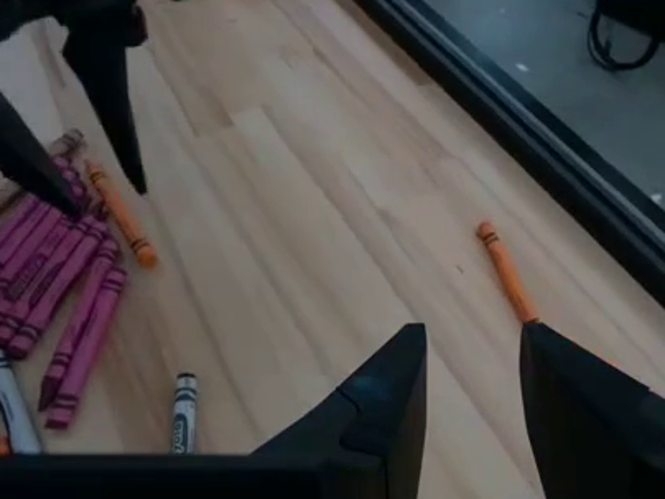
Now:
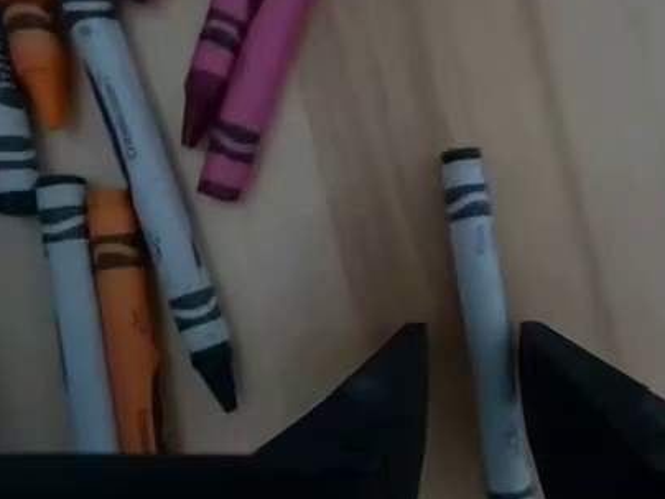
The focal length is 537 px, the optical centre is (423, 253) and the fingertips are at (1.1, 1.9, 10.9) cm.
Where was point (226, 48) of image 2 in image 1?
[62, 366]
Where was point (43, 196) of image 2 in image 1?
out of view
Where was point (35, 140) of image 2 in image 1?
out of view
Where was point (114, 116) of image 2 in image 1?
[4, 403]
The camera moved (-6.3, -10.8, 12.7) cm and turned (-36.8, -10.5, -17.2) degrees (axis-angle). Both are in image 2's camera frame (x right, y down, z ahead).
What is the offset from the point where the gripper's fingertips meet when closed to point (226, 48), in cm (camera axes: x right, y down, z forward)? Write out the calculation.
In image 1: (62, 366)
Lens distortion: small
Without the rotation = (62, 366) rotated by (36.8, 10.5, 17.2) degrees = (190, -93)
Parallax in y = -93 - 48 = -141 px
Pixels from centre = -93 - 253 = -346 px
Depth = (focal length · move down - pixels from centre · move ahead) / parallax = (537 · (-10.8) - (-346) · 12.7) / (-141) = (-5799.6 - (-4394.2)) / (-141) = -1405.4 / (-141) = 10.0 cm
Right of the camera = (x - centre x) · depth / focal length = (226 - 423) · 10.0 / 537 = -3.7 cm
Down from the camera = (y - centre y) · depth / focal length = (48 - 253) · 10.0 / 537 = -3.8 cm
Offset = (right, down, depth) - fingertips = (-3.7, -3.8, 10.0) - (1.1, 1.9, 10.9) = (-4.8, -5.7, -0.9) cm
Would the fingertips close on that exact spot? no
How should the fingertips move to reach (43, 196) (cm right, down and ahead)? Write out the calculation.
In image 1: out of view, so can't triangulate
Depth ≈ 9.8 cm
Right of the camera = (x - centre x) · depth / focal length = (43 - 423) · 9.8 / 537 = -6.9 cm
Down from the camera = (y - centre y) · depth / focal length = (196 - 253) · 9.8 / 537 = -1.0 cm
Offset = (right, down, depth) - fingertips = (-6.9, -1.0, 9.8) - (1.1, 1.9, 10.9) = (-8.0, -2.9, -1.1) cm
Would the fingertips close on that exact spot? no
